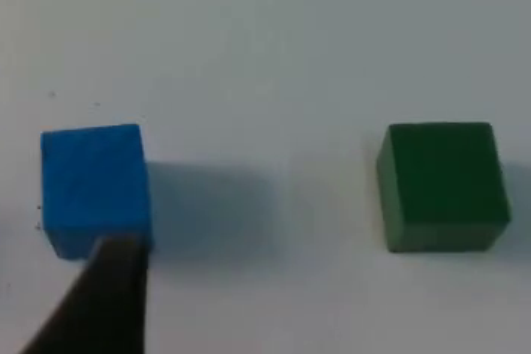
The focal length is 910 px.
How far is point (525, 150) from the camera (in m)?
0.49
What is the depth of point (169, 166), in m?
0.49
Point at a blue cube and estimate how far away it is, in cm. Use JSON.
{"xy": [96, 193], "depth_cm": 42.9}
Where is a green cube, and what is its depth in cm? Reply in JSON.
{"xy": [444, 202], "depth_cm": 42.0}
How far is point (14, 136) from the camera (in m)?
0.50
